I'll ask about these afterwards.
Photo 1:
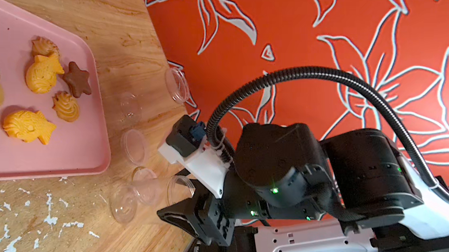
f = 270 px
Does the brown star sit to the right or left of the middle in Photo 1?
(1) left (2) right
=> 1
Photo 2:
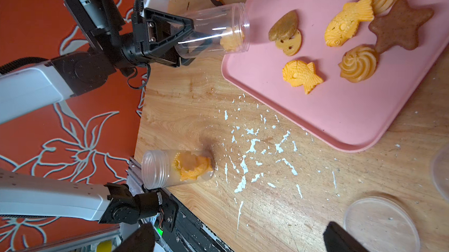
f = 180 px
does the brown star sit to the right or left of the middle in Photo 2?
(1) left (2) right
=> 2
